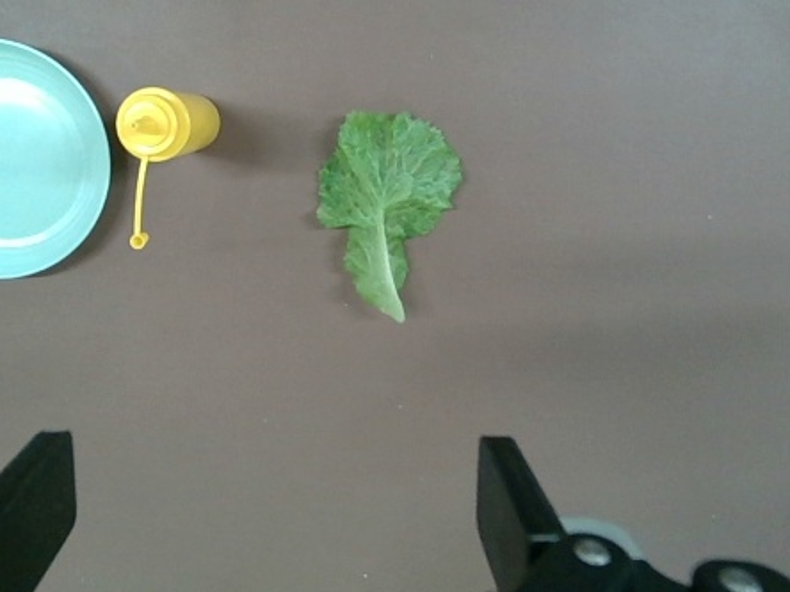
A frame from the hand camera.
Question: Gripper pointing at the mustard bottle @ (168, 127) with under 5 cm of offset from its axis? Write 1 for yes and 0 for no.
Answer: 0

Question: Gripper pointing at the lettuce leaf @ (385, 191) with under 2.8 cm of offset from its axis? Write 1 for yes and 0 for no.
Answer: 0

Question: How far away along the pointing direction is the mustard bottle @ (168, 127) from the gripper fingertips? Round it.
Answer: 28 cm

Question: How much further along its pointing direction must the tool tip go to reach the level of the lettuce leaf @ (385, 191)? Round it.
Answer: 41 cm

